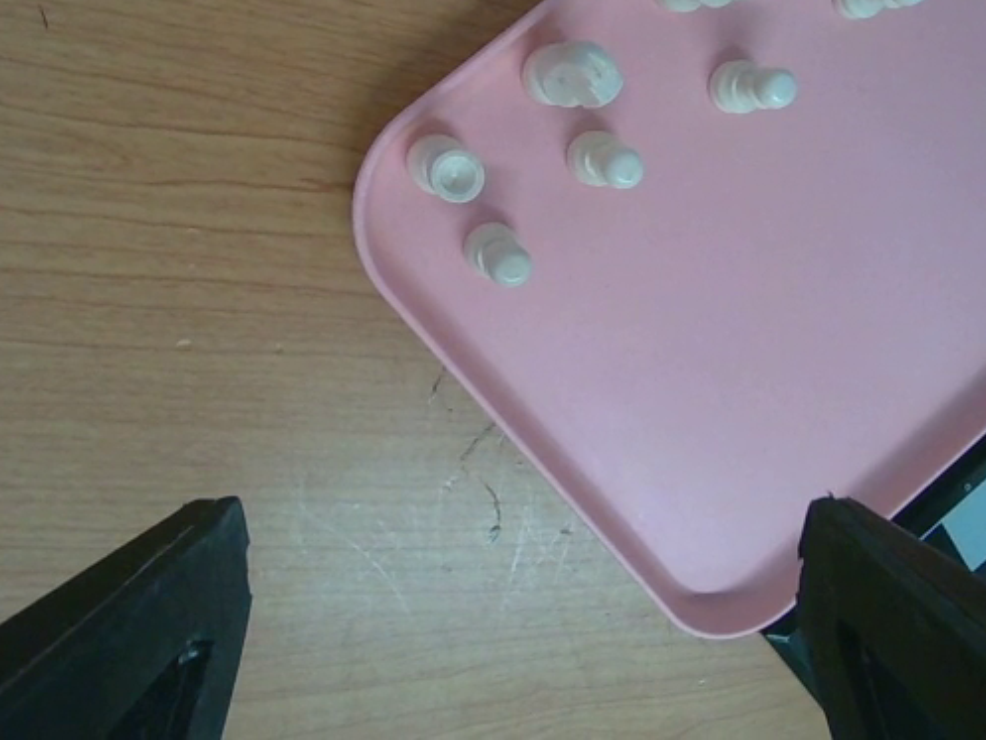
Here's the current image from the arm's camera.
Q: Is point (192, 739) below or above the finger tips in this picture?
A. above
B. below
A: B. below
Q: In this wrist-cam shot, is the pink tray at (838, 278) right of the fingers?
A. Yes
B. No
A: A. Yes
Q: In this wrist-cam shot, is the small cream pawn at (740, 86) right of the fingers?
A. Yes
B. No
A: A. Yes
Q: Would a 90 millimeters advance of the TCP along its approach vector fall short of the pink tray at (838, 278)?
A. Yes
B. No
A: A. Yes
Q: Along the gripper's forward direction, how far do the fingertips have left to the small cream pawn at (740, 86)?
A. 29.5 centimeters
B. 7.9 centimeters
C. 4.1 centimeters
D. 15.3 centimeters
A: D. 15.3 centimeters
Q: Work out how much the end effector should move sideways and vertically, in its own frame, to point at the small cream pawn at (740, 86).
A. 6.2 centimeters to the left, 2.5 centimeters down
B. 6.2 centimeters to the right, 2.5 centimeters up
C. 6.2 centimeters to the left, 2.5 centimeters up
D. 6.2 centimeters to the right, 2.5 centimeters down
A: B. 6.2 centimeters to the right, 2.5 centimeters up
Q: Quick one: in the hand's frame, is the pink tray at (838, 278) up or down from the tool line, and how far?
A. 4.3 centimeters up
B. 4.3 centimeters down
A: B. 4.3 centimeters down
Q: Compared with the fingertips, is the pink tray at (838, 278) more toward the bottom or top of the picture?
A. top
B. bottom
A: A. top
